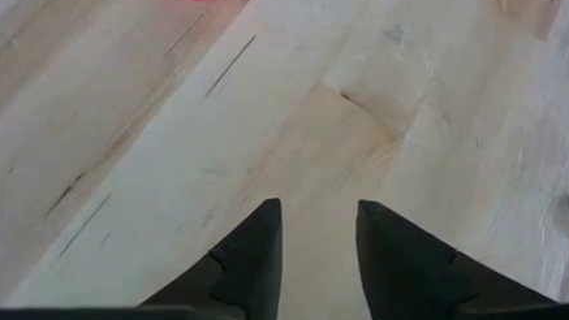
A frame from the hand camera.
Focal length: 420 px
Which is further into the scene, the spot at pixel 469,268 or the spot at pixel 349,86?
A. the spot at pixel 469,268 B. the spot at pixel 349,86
B
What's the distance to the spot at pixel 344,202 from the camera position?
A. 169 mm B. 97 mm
A
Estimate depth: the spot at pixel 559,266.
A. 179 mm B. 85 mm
A
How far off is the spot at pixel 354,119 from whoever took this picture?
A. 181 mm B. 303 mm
A
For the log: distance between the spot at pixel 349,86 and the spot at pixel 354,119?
15 mm
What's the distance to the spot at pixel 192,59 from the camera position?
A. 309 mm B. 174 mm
B
